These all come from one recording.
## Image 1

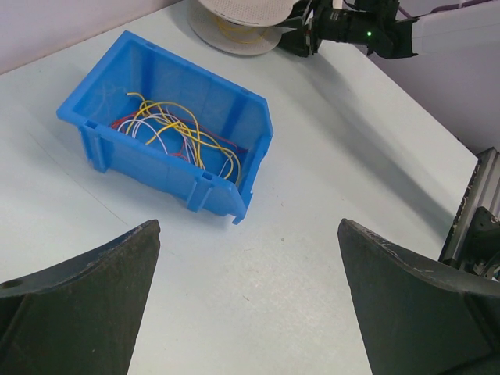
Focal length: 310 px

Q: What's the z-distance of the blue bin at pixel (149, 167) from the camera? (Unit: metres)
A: The blue bin at pixel (149, 167) sits about 0.377 metres away.
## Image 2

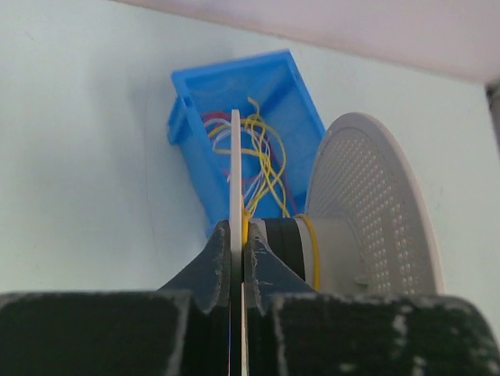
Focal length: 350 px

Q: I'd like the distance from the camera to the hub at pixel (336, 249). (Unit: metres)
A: Roughly 0.188 metres from the viewpoint.
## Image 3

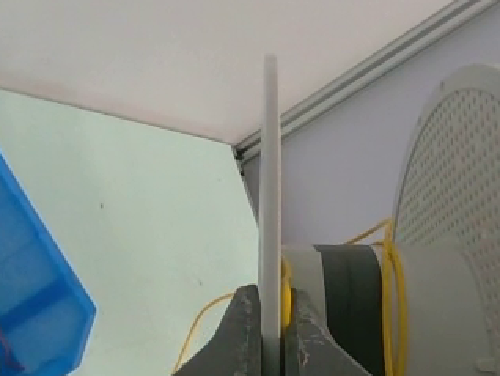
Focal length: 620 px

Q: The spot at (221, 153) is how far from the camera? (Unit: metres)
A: Maybe 0.994 metres.
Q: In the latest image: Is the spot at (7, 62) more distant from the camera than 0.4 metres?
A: Yep.
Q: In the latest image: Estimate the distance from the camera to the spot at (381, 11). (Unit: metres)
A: Approximately 0.830 metres.
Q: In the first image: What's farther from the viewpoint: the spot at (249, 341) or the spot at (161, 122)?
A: Looks like the spot at (161, 122).
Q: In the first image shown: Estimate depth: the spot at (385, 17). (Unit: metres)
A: Estimated at 0.516 metres.
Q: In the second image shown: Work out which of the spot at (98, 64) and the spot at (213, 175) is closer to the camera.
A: The closer one is the spot at (213, 175).
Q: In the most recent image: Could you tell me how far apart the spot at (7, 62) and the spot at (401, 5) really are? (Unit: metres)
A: Somewhere around 0.499 metres.
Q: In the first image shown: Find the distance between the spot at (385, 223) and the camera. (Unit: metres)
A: Somewhere near 0.550 metres.
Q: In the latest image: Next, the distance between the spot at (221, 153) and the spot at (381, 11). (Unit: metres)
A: Estimated: 0.330 metres.
